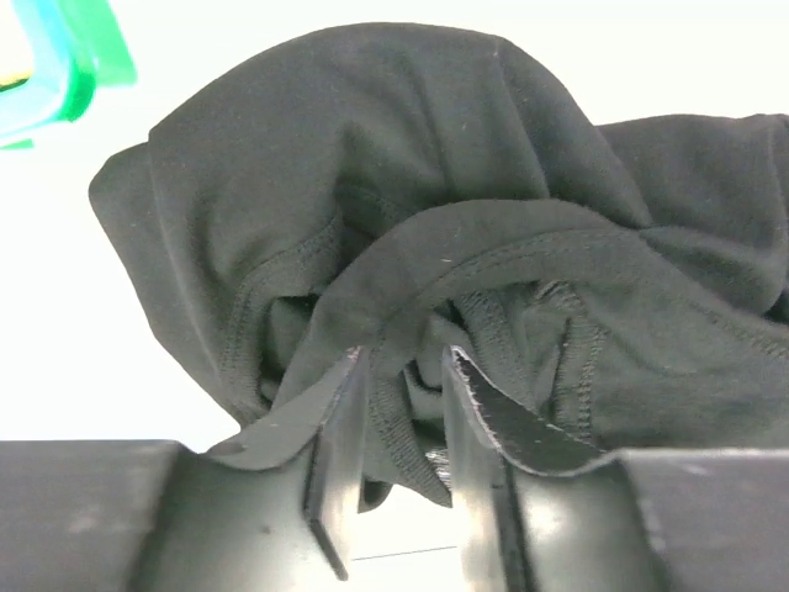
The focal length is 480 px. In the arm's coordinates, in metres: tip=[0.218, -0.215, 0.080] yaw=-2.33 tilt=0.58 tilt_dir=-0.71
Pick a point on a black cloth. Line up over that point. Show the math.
Black cloth: at (396, 190)
Going straight down, the gripper lands at: (405, 342)
Gap right in the picture: about -0.004 m
Gap up in the picture: about 0.049 m
Picture right, in the arm's axes = (cos(yaw), sin(yaw)) = (cos(-2.33), sin(-2.33)) = (-0.688, -0.725)
Picture up, in the arm's axes = (-sin(yaw), cos(yaw)) = (0.725, -0.688)
Move = gap right * picture right + gap up * picture up = -0.004 * (-0.688, -0.725) + 0.049 * (0.725, -0.688) = (0.038, -0.031) m
Goal = tip + move = (0.218, -0.215) + (0.038, -0.031) = (0.256, -0.246) m
Distance to move = sqrt(0.038^2 + (-0.031)^2) = 0.049 m
Lined up already (within 0.02 m)? 0.049 >= 0.02, so no
